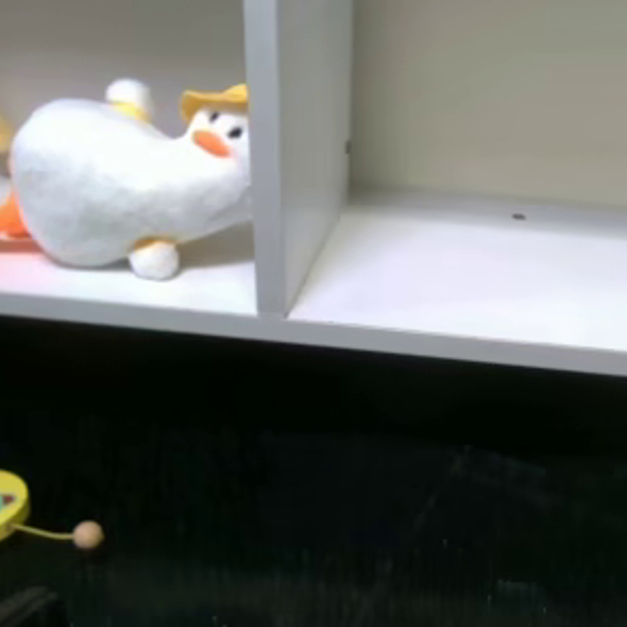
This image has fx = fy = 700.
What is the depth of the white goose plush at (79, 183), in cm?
32.2
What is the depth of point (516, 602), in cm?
30.0
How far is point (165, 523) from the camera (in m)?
0.33
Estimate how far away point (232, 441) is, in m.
0.38
